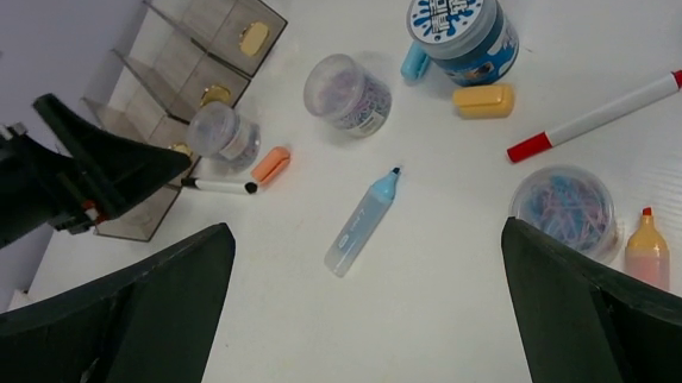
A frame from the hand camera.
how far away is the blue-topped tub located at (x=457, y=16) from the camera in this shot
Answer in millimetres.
around 324 millimetres

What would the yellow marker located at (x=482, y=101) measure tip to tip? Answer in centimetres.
around 4.7 centimetres

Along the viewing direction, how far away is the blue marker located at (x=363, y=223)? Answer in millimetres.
around 393 millimetres

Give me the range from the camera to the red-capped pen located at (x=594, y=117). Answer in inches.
around 12.6 inches

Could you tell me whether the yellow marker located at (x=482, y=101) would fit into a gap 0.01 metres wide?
no

